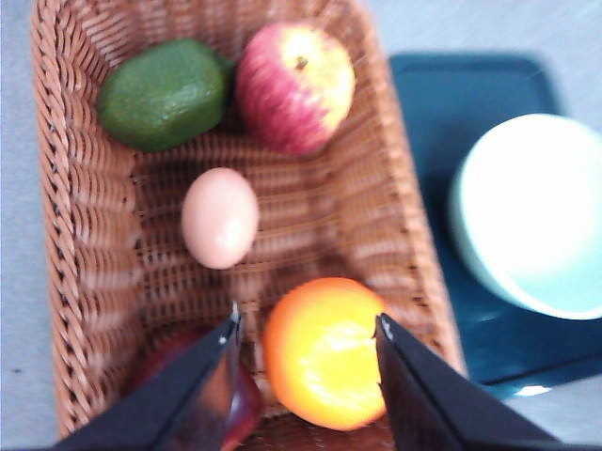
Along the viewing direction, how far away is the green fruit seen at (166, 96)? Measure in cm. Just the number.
23.3
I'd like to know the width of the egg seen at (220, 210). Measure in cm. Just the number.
4.3
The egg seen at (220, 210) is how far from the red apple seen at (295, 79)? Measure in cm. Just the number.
8.4
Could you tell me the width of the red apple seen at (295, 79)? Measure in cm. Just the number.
6.8
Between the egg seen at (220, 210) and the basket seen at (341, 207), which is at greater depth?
basket
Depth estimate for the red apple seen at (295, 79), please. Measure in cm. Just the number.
23.4
